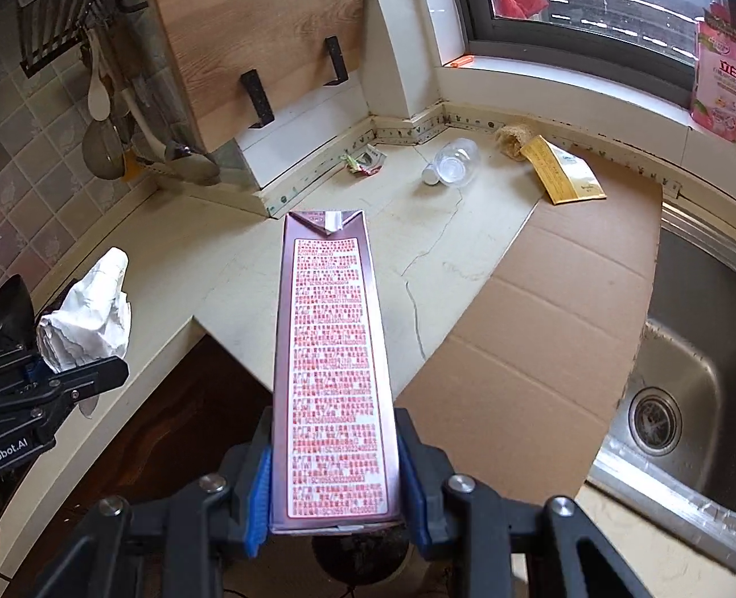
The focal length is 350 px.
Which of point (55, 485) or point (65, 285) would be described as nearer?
point (55, 485)

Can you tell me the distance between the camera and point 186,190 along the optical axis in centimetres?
64.5

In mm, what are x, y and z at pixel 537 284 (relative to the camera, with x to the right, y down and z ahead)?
(164, -17, 310)

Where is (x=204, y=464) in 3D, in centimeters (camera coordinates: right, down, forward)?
(-30.2, 30.5, 54.3)

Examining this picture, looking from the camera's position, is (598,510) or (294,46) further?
(294,46)

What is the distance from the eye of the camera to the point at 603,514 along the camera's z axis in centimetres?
17.5

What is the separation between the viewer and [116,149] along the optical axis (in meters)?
0.459

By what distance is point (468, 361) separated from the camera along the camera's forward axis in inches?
10.90

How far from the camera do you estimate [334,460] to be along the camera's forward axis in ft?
0.297

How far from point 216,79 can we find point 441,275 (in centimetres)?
33.0

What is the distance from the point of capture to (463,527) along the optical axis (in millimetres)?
60

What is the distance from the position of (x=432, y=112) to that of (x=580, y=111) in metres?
0.263

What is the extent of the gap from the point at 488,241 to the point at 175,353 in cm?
40.9

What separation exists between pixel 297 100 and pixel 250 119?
0.282ft

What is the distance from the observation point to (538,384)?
24.9 centimetres

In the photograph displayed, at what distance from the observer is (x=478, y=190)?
1.419 feet

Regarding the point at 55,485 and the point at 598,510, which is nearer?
the point at 598,510

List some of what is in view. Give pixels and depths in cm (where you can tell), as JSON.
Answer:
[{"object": "flat cardboard sheet", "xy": [551, 333], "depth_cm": 27.4}, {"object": "steel sink", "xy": [704, 379]}]
